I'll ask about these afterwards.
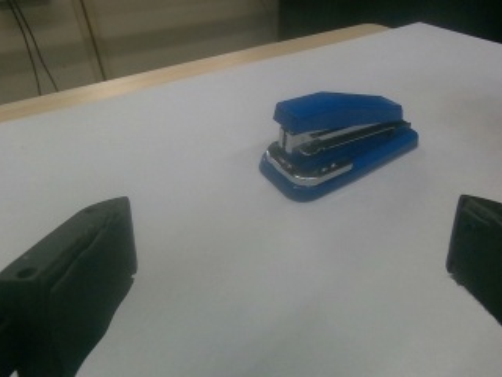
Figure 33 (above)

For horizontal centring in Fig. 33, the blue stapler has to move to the left.
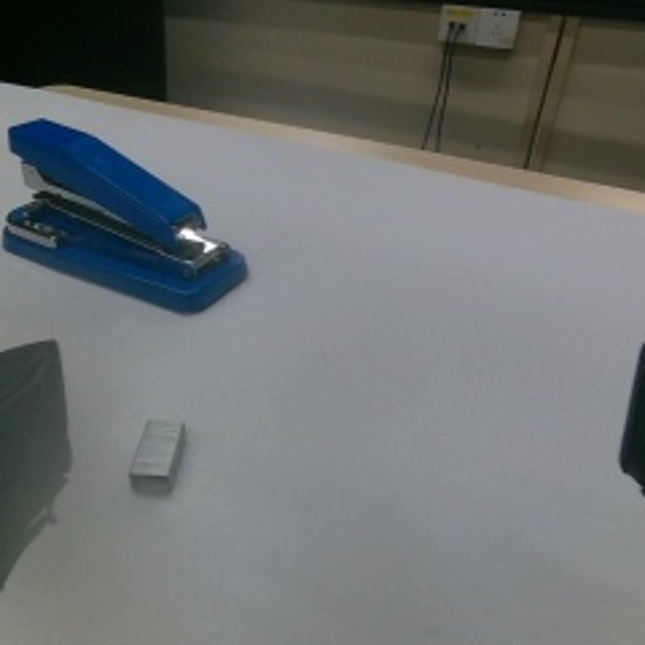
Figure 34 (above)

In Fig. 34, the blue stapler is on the left.
